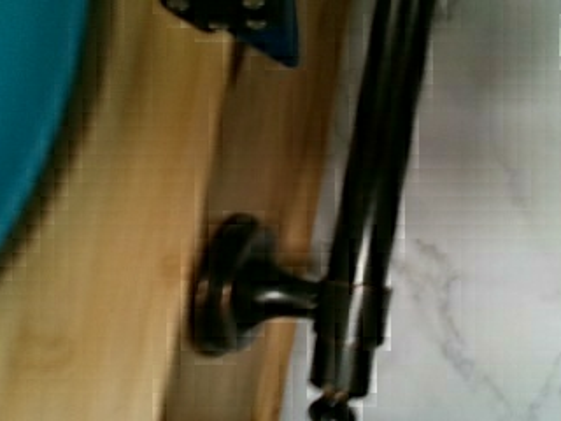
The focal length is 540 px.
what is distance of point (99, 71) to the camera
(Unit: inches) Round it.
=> 7 in from the camera.
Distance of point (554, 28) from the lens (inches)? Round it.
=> The depth is 10 in.
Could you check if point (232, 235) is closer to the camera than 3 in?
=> No.
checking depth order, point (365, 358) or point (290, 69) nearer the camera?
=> Point (365, 358) is closer.
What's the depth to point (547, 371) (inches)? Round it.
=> It's about 9 in away.
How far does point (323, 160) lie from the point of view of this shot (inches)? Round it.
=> 11 in from the camera.
